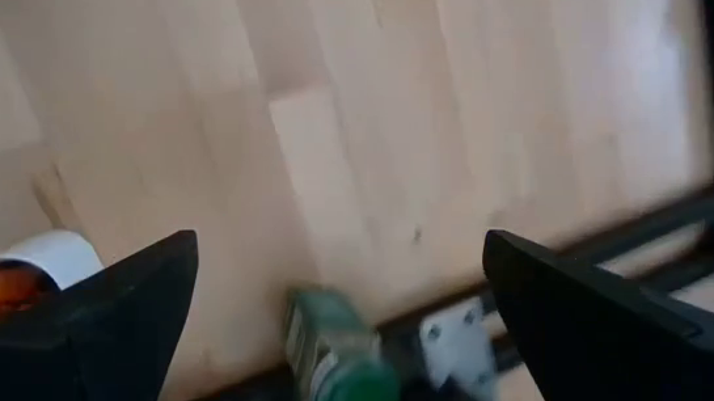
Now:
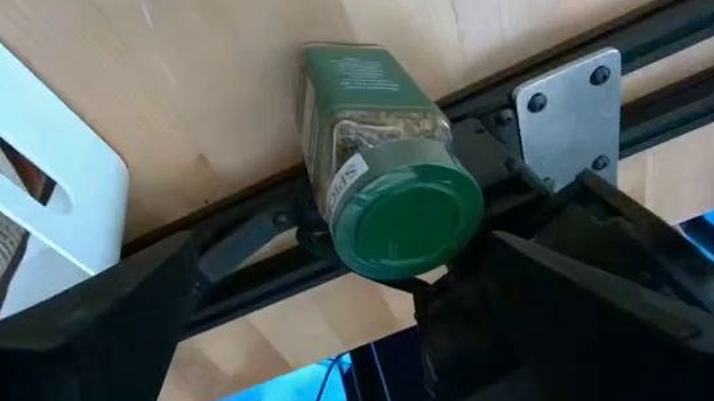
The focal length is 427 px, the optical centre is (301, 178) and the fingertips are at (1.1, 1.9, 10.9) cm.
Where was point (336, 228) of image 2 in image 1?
out of view
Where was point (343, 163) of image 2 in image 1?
[321, 360]
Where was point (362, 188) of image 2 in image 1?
[333, 375]
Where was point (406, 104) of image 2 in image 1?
[355, 328]
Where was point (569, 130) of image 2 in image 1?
[456, 352]
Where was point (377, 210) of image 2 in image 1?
[341, 390]
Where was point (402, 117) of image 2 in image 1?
[353, 336]
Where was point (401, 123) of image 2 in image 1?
[353, 340]
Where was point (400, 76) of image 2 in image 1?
[349, 311]
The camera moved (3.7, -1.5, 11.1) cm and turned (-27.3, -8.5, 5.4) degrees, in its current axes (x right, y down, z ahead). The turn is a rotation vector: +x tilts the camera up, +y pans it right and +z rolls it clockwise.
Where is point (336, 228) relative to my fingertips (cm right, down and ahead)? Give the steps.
Match in image 1: out of view, so can't triangulate
Depth by eye ≈ 12.2 cm
Right of the camera = (x - centre x) × depth / focal length = (336 - 301) × 12.2 / 427 = 1.0 cm
Down from the camera = (y - centre y) × depth / focal length = (228 - 178) × 12.2 / 427 = 1.4 cm
Offset = (right, down, depth) - fingertips = (1.0, 1.4, 12.2) - (1.1, 1.9, 10.9) = (-0.1, -0.5, 1.3) cm
Between the fingers? maybe
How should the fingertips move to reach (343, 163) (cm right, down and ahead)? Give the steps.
Match in image 1: (321, 360)
Lens distortion: small
Corrected for the turn = (321, 360) rotated by (27.3, 8.5, -5.4) degrees = (389, 142)
Parallax in x = 389 - 343 = 46 px
Pixels from centre = 389 - 301 = 88 px
Depth = (focal length × move right - pixels from centre × move ahead) / parallax = (427 × 3.7 - 88 × 11.1) / 46 = (1579.9 - 976.8) / 46 = 603.1 / 46 = 13.1 cm
Right of the camera = (x - centre x) × depth / focal length = (343 - 301) × 13.1 / 427 = 1.3 cm
Down from the camera = (y - centre y) × depth / focal length = (163 - 178) × 13.1 / 427 = -0.5 cm
Offset = (right, down, depth) - fingertips = (1.3, -0.5, 13.1) - (1.1, 1.9, 10.9) = (0.2, -2.4, 2.2) cm
Between the fingers? no
